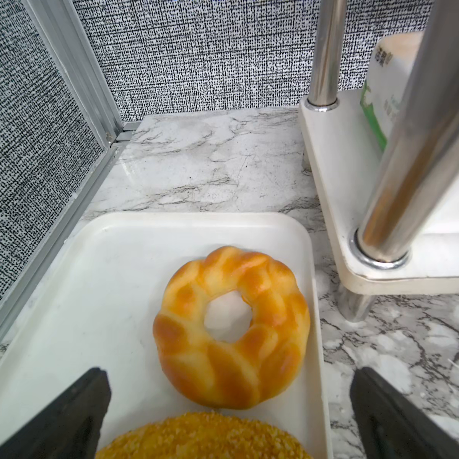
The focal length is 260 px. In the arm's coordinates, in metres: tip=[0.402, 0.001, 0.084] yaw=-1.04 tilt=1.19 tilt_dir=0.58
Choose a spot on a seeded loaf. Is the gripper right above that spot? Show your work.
Seeded loaf: pixel (202, 438)
Going straight down, the gripper lands at: (236, 407)
Gap right in the image ~ -0.015 m
Gap up in the image ~ -0.013 m
Image right, in the arm's axes = (cos(yaw), sin(yaw)) = (cos(-1.04), sin(-1.04)) = (0.506, -0.862)
Image up, in the arm's axes = (-sin(yaw), cos(yaw)) = (0.862, 0.506)
Move = gap right * image right + gap up * image up = -0.015 * (0.506, -0.862) + (-0.013) * (0.862, 0.506) = (-0.019, 0.006) m
New position = tip + move = (0.402, 0.001) + (-0.019, 0.006) = (0.383, 0.007) m
Length of the move = sqrt((-0.019)**2 + 0.006**2) = 0.01992 m
Lined up (within 0.02 m)? 0.01992 < 0.02, so yes
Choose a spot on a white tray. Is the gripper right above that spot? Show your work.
White tray: pixel (127, 277)
Going straight down, the gripper lands at: (236, 407)
Gap right in the image ~ -0.093 m
Gap up in the image ~ 0.095 m
Image right, in the arm's axes = (cos(yaw), sin(yaw)) = (cos(-1.04), sin(-1.04)) = (0.506, -0.862)
Image up, in the arm's axes = (-sin(yaw), cos(yaw)) = (0.862, 0.506)
Move = gap right * image right + gap up * image up = -0.093 * (0.506, -0.862) + 0.095 * (0.862, 0.506) = (0.035, 0.128) m
New position = tip + move = (0.402, 0.001) + (0.035, 0.128) = (0.437, 0.129) m
Length of the move = sqrt(0.035**2 + 0.128**2) = 0.133 m
Lined up (within 0.02 m)? 0.133 >= 0.02, so no
